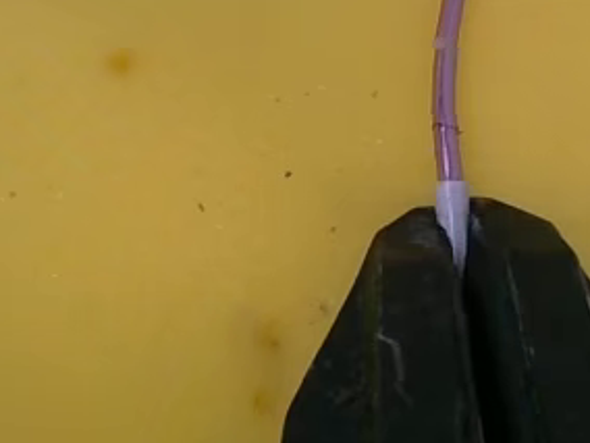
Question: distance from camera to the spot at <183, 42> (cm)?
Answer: The camera is 11.6 cm from the spot at <183, 42>.

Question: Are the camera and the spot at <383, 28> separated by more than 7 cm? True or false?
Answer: True.

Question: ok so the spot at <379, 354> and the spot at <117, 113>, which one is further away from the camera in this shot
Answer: The spot at <117, 113> is more distant.

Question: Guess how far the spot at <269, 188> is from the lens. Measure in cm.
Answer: That's 10.8 cm.

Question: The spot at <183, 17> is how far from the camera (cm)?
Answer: I'd estimate 11.7 cm.

